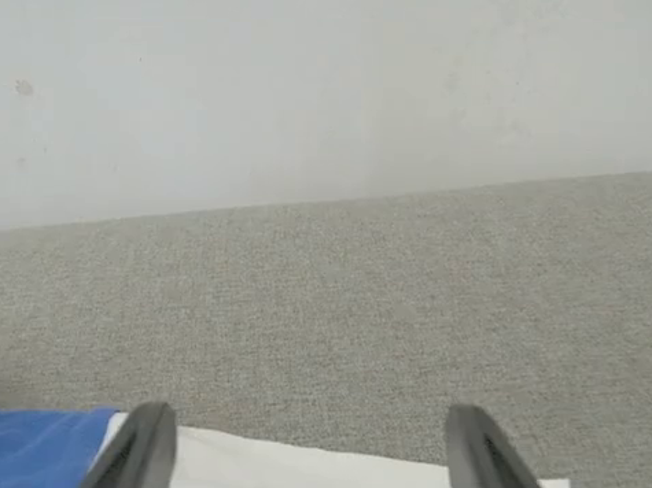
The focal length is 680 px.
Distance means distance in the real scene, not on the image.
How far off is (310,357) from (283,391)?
22 mm

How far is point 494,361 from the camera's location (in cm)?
25.6

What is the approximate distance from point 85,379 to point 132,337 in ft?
0.096

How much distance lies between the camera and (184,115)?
1.494ft

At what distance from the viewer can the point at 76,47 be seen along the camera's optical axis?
0.424 m

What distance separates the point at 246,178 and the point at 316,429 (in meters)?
0.288

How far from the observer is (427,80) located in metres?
0.461

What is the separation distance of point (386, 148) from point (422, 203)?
0.103 meters

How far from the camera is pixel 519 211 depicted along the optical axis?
0.375 meters

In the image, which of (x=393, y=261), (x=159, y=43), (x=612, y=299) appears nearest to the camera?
(x=612, y=299)

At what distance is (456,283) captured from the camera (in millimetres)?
306

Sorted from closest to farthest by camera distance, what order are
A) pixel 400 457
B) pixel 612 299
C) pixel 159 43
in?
pixel 400 457
pixel 612 299
pixel 159 43

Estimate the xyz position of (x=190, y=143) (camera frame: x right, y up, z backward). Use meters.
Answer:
(-0.092, 0.066, -0.467)

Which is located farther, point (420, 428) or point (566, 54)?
point (566, 54)

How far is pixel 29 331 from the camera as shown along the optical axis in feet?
0.911

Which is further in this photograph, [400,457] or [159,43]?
[159,43]

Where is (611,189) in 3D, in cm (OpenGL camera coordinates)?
(16.3, 3.0, -39.9)

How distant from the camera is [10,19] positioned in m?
0.411

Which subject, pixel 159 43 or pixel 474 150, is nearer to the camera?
pixel 159 43

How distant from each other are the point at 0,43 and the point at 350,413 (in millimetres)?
328

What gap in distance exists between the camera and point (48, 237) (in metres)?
0.368

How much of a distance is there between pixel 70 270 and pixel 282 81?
19.3 cm

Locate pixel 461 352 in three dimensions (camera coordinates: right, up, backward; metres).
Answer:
(0.052, -0.042, -0.260)
